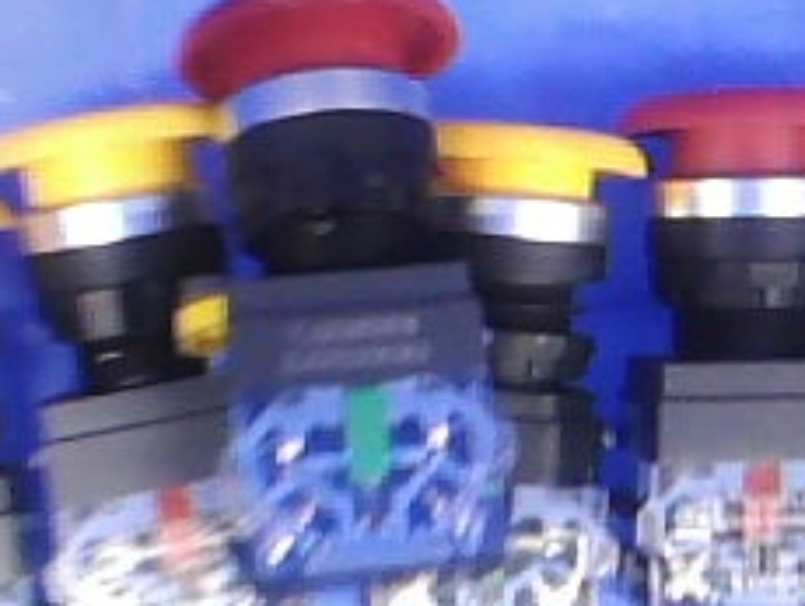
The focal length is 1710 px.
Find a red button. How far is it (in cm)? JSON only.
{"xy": [320, 43], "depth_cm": 22.2}
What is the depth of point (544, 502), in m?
0.246
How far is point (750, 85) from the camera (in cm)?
27.5
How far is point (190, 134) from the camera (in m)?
0.236
